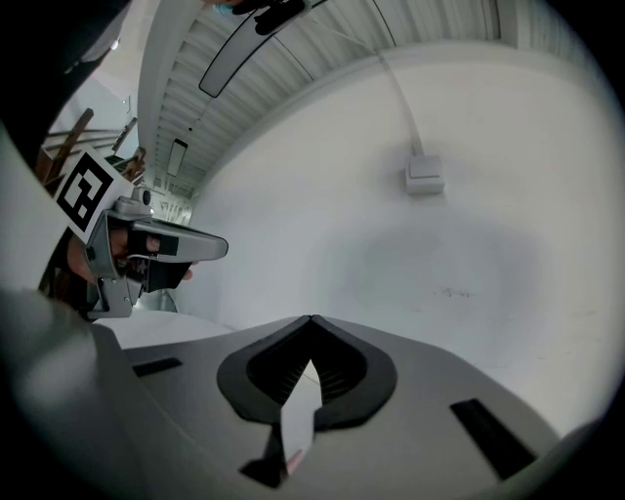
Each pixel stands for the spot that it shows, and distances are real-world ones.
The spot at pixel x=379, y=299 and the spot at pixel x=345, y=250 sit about 5.9 inches from each other.
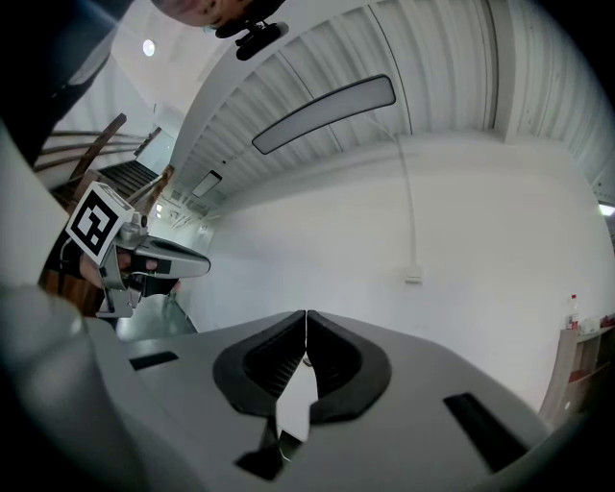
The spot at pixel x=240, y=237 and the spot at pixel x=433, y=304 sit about 78.3 inches from each other.
